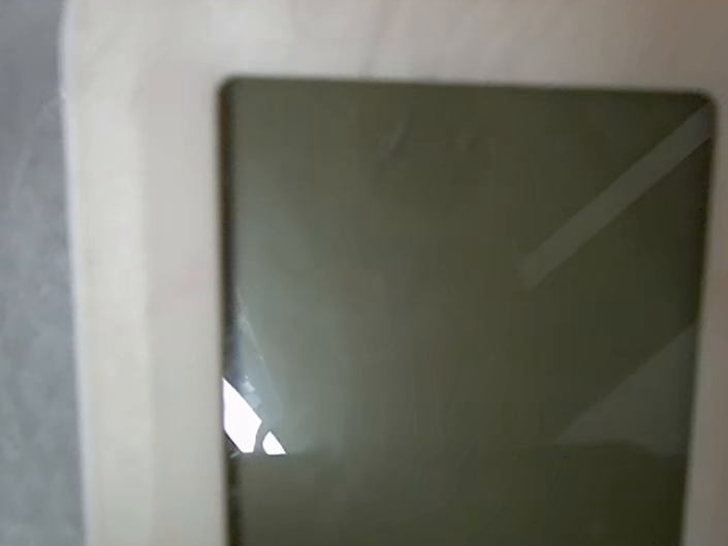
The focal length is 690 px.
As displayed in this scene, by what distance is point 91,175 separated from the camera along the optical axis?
6.4cm

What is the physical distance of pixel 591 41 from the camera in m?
0.058

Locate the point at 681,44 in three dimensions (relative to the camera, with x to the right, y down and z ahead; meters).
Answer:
(0.028, -0.018, 0.057)

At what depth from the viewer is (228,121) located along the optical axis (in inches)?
2.47

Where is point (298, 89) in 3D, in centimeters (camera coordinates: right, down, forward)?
(-0.5, -1.5, 6.2)

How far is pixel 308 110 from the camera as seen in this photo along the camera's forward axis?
62 mm

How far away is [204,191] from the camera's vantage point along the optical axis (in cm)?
6.3

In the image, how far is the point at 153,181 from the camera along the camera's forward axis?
0.209ft

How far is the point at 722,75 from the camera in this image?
0.186 ft

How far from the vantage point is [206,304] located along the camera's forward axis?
65 mm

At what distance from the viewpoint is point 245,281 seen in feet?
0.214
